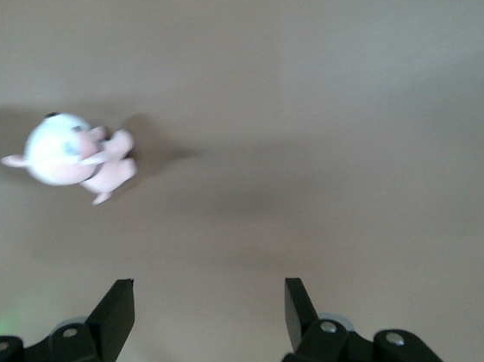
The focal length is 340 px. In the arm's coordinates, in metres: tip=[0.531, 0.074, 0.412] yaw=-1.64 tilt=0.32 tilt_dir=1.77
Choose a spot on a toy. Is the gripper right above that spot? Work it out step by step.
Toy: pixel (66, 153)
Going straight down, the gripper lands at: (298, 156)
Gap right in the image: about -0.322 m
Gap up in the image: about 0.018 m
Image right, in the arm's axes = (cos(yaw), sin(yaw)) = (cos(-1.64), sin(-1.64)) = (-0.069, -0.998)
Image up, in the arm's axes = (-sin(yaw), cos(yaw)) = (0.998, -0.069)
Move = gap right * image right + gap up * image up = -0.322 * (-0.069, -0.998) + 0.018 * (0.998, -0.069) = (0.040, 0.320) m
New position = tip + move = (0.531, 0.074) + (0.040, 0.320) = (0.571, 0.394) m
Length of the move = sqrt(0.040^2 + 0.320^2) = 0.322 m
Lined up (within 0.02 m)? 0.322 >= 0.02, so no
